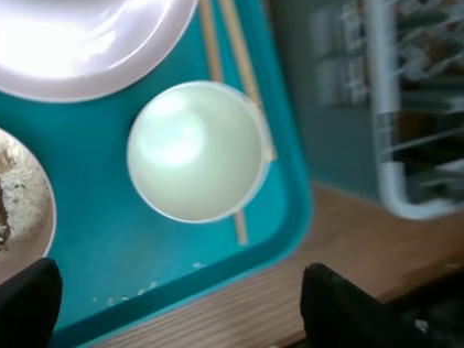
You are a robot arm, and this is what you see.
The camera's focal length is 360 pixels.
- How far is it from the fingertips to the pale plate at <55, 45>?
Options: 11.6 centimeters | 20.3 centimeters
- 20.3 centimeters
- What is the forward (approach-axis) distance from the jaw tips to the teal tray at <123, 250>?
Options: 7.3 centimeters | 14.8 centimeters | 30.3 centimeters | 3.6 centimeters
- 14.8 centimeters
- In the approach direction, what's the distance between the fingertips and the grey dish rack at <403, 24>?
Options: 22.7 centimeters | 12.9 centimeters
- 22.7 centimeters
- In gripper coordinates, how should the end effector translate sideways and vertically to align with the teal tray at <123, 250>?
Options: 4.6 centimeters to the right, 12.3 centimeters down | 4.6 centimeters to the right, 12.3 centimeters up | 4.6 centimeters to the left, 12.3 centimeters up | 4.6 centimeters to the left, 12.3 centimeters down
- 4.6 centimeters to the left, 12.3 centimeters down
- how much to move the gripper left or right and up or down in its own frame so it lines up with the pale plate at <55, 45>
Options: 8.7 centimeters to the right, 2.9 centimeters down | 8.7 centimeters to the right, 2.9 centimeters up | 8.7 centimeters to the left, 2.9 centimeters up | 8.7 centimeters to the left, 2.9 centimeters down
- 8.7 centimeters to the left, 2.9 centimeters up
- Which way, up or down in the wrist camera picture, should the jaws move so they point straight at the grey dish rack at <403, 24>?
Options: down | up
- up
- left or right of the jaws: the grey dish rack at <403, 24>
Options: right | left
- right
